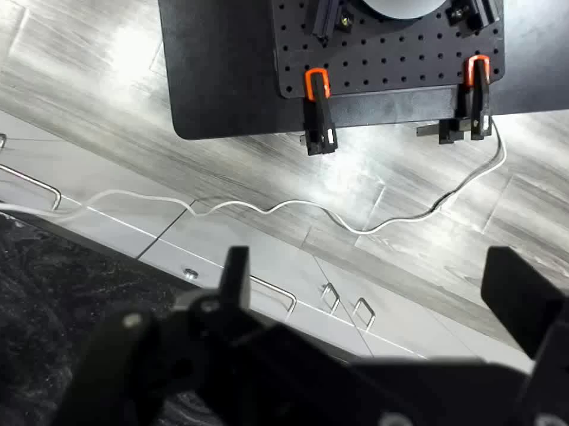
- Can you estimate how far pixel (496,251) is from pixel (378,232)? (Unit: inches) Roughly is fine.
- Straight line: 42 inches.
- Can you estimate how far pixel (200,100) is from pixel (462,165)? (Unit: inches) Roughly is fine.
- Straight line: 34 inches.
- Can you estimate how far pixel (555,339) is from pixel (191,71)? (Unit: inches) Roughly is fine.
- Straight line: 21 inches.
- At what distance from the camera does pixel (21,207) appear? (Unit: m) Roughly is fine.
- Close to 0.51 meters.
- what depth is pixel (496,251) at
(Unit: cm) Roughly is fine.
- Close to 15 centimeters.
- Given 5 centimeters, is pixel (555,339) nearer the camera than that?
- nope
